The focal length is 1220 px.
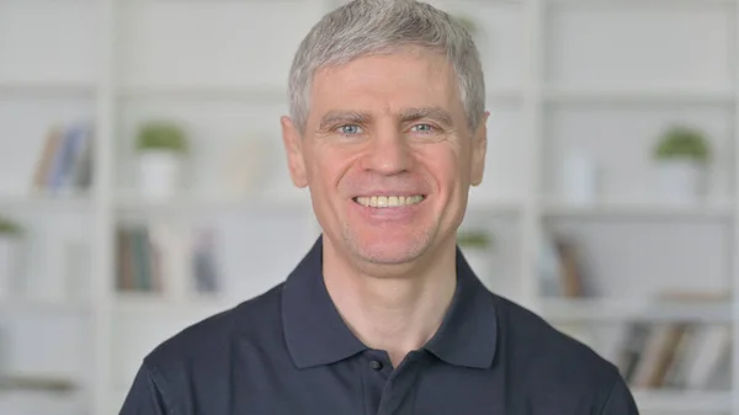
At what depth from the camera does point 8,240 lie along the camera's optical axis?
167 inches

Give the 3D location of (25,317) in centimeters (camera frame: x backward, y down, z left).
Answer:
(-444, 40, 125)

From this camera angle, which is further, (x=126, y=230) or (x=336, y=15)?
(x=126, y=230)

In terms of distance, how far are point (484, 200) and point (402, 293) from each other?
2622 millimetres

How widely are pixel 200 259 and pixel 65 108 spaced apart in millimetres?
741

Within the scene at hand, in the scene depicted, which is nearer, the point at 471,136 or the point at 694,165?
the point at 471,136

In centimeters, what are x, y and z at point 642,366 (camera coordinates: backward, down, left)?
(-426, 55, -95)

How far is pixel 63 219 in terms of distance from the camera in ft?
14.4

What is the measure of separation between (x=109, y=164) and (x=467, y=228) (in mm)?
1267

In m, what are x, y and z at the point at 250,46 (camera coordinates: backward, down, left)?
(-4.38, -0.58, 0.43)

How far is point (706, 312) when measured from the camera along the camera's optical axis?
4223 mm

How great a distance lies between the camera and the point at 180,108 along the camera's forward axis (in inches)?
172

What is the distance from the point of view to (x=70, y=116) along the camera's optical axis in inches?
172

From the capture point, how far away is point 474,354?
1.70 m

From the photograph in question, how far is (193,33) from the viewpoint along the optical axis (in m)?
4.37

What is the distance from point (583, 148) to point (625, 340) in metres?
0.70

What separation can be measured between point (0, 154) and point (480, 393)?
10.2ft

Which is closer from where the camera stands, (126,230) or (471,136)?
(471,136)

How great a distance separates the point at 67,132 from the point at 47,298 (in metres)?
0.59

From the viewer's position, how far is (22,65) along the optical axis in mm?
4398

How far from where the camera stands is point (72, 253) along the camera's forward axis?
4301mm
